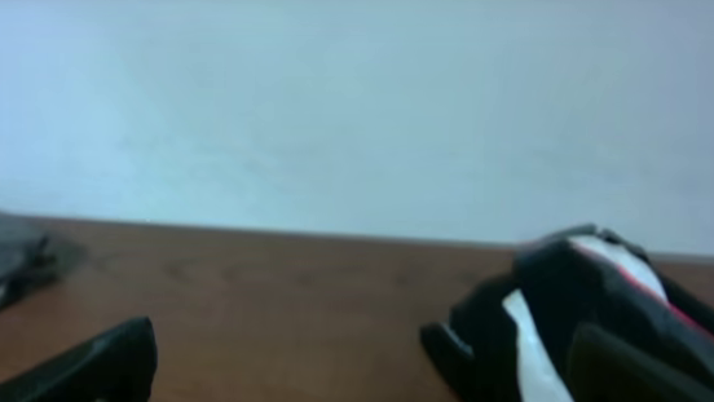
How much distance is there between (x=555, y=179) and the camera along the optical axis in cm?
57.1

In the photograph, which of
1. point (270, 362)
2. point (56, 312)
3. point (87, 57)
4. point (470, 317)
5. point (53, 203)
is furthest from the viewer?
point (53, 203)

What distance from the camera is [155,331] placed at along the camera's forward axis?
50.6cm

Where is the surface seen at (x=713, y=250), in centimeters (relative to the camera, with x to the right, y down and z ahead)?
(51.2, 7.1, 59.1)

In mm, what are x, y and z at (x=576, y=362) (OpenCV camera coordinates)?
(49, 36, 92)

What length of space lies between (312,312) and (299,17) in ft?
1.199

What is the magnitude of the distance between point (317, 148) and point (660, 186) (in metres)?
0.469

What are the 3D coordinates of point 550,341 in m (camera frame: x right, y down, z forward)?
(0.209, 0.152, 0.449)

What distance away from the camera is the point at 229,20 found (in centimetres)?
52.7

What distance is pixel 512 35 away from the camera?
49.2 centimetres

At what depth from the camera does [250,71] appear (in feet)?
1.824

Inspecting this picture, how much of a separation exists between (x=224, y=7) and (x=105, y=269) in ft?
1.324

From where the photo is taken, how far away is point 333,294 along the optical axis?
1.815 ft

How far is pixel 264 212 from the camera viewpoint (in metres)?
0.663

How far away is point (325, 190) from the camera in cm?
62.9

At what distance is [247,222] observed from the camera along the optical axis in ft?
2.225

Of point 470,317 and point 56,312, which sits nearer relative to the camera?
point 470,317

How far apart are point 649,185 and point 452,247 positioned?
0.912 feet

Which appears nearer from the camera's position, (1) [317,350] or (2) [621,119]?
(1) [317,350]

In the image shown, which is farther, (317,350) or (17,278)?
(17,278)

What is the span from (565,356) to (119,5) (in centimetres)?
67.4

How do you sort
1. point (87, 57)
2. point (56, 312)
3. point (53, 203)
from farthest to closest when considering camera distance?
point (53, 203), point (87, 57), point (56, 312)

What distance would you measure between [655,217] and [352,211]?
0.429m
